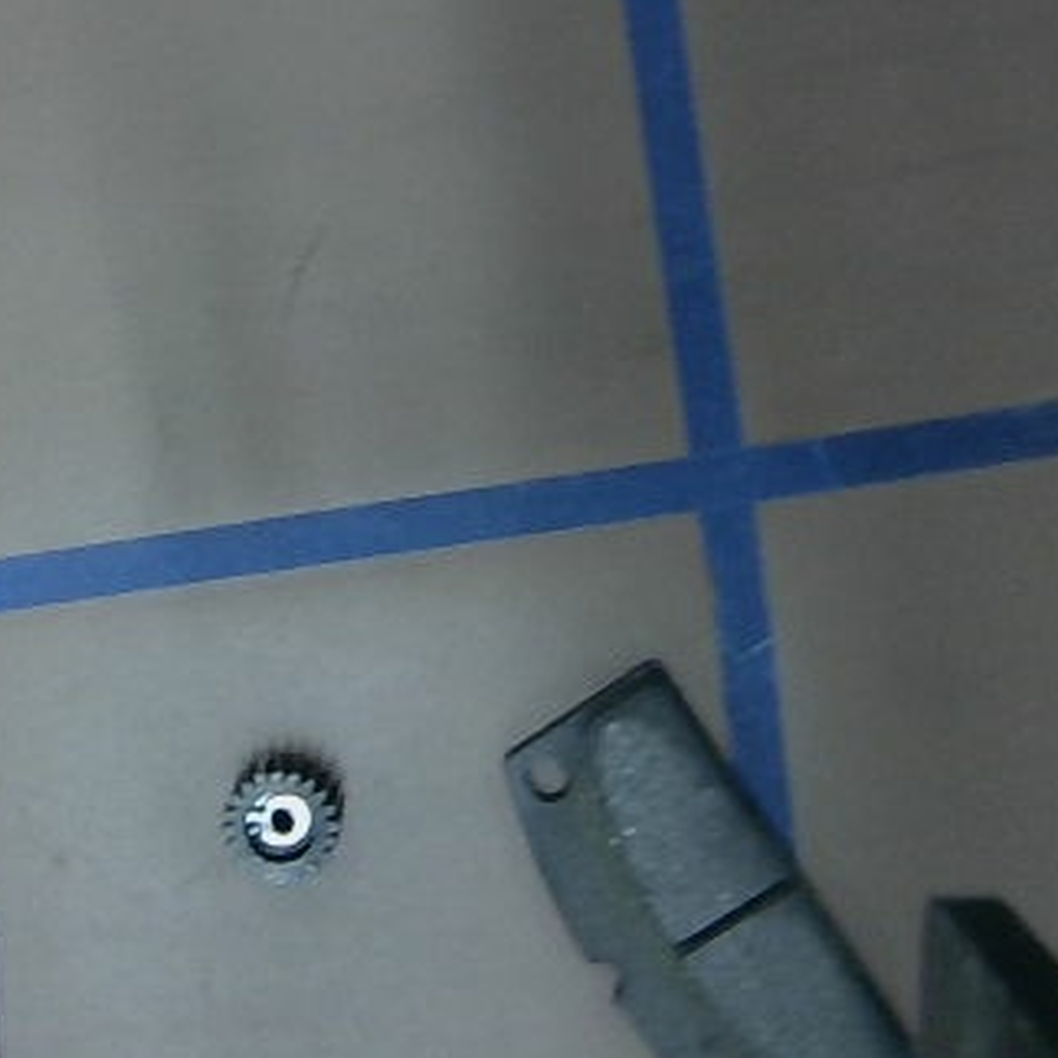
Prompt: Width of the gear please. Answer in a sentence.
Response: My estimate is 2.2 centimetres.

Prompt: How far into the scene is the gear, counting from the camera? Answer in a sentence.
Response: The depth is 28.6 centimetres.

